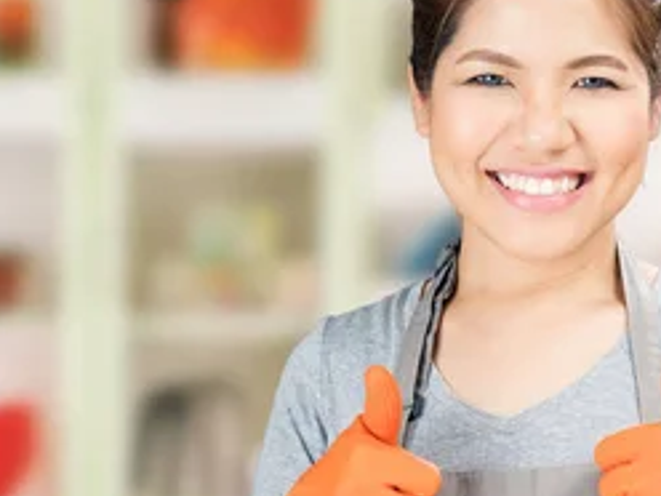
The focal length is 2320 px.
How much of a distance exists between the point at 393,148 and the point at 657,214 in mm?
553

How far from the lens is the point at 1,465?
391 centimetres

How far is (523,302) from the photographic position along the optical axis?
1.45 meters

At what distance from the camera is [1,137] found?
3874 millimetres

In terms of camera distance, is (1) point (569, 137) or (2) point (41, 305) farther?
(2) point (41, 305)

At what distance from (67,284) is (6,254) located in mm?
210

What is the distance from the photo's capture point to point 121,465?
149 inches

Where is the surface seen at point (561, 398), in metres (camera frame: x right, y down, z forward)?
(0.14, 0.09, 1.42)

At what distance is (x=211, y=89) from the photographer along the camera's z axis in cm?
385

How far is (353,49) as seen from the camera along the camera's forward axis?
12.4 feet

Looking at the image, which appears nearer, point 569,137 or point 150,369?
point 569,137

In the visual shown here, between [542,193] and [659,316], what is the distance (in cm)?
12

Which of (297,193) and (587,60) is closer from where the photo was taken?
(587,60)

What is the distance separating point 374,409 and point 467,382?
12 centimetres

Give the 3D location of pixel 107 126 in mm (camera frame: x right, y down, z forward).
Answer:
(-362, -197, 3811)

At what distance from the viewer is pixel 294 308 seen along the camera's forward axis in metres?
3.85

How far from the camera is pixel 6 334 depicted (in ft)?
13.6

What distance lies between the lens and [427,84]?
4.72 feet

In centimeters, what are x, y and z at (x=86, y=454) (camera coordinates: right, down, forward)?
(-40, 34, 379)

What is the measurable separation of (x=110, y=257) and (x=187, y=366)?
0.28 meters

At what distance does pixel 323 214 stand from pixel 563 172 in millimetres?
2459
